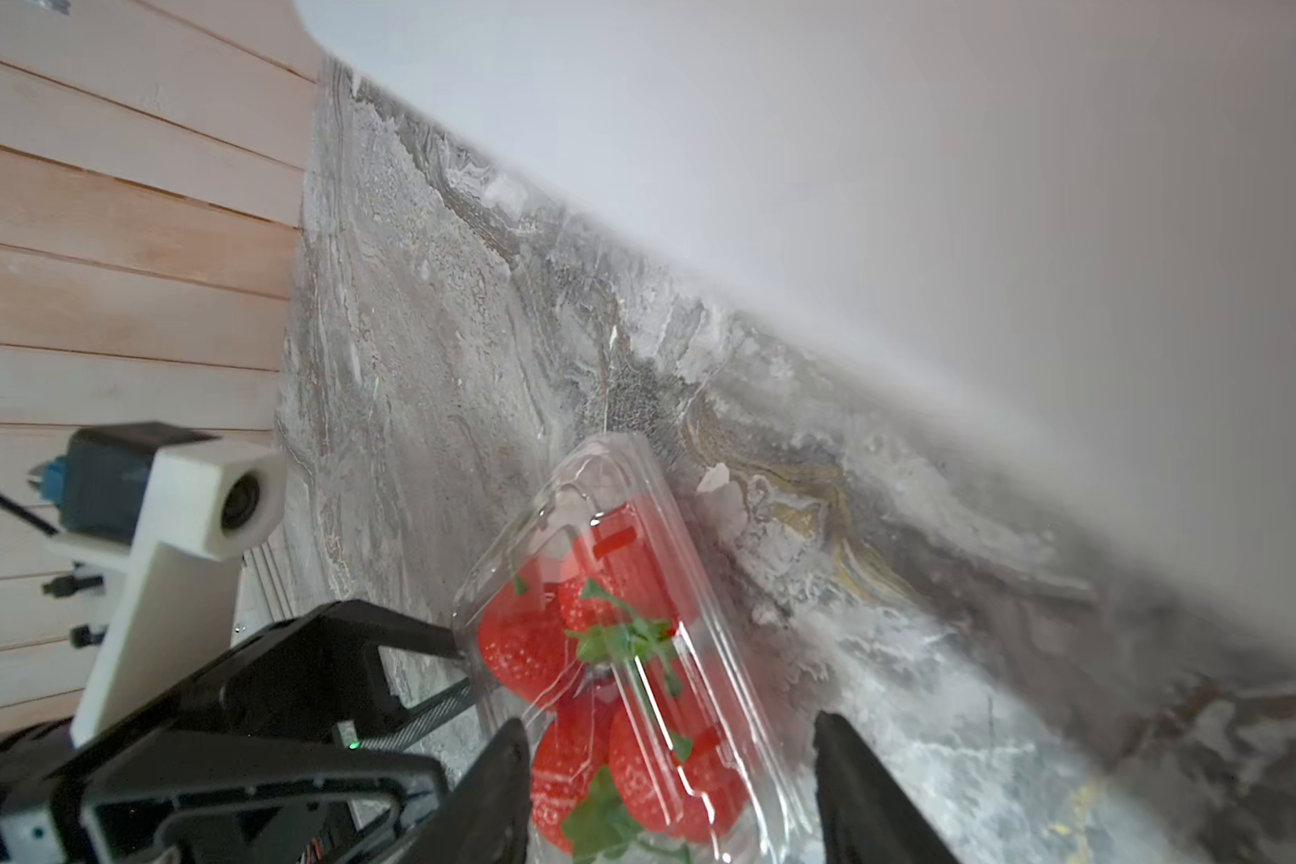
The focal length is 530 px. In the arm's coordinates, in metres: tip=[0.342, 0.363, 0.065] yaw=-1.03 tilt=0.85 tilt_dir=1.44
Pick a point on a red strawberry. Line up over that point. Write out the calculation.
Red strawberry: pixel (575, 741)
Spot straight below the gripper: (816, 664)
Offset right in the image ≈ -0.051 m
Offset up in the image ≈ -0.022 m
Image right, in the arm's axes = (cos(yaw), sin(yaw)) = (cos(-1.03), sin(-1.03)) = (0.515, -0.857)
Image up, in the arm's axes = (-sin(yaw), cos(yaw)) = (0.857, 0.515)
Move = offset right · image right + offset up · image up = -0.051 · (0.515, -0.857) + (-0.022) · (0.857, 0.515) = (-0.045, 0.032) m
Target = tip + move = (0.342, 0.363) + (-0.045, 0.032) = (0.297, 0.395) m
Distance to move = √((-0.045)² + 0.032²) = 0.055 m
Lined up before moving (within 0.02 m)? 0.055 ≥ 0.02, so no
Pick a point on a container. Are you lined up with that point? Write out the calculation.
Container: pixel (706, 840)
Spot straight below the gripper: (816, 664)
Offset right in the image ≈ -0.022 m
Offset up in the image ≈ -0.042 m
Image right, in the arm's axes = (cos(yaw), sin(yaw)) = (cos(-1.03), sin(-1.03)) = (0.515, -0.857)
Image up, in the arm's axes = (-sin(yaw), cos(yaw)) = (0.857, 0.515)
Move = offset right · image right + offset up · image up = -0.022 · (0.515, -0.857) + (-0.042) · (0.857, 0.515) = (-0.047, -0.003) m
Target = tip + move = (0.342, 0.363) + (-0.047, -0.003) = (0.295, 0.360) m
Distance to move = √((-0.047)² + (-0.003)²) = 0.047 m
Lined up (within 0.02 m)? 0.047 ≥ 0.02, so no
